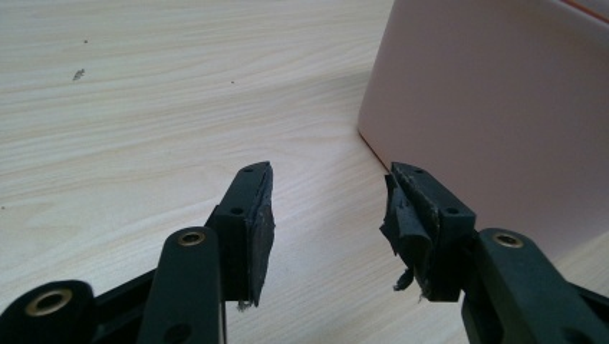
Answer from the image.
Given point (543, 121) and point (336, 208), return the one closer to the camera. Answer: It looks like point (543, 121) is nearer.
does the camera sit more than 3 cm from point (208, 297)
Yes or no? Answer: Yes.
For this image, determine the depth of point (349, 63). Answer: Around 30.9 cm.
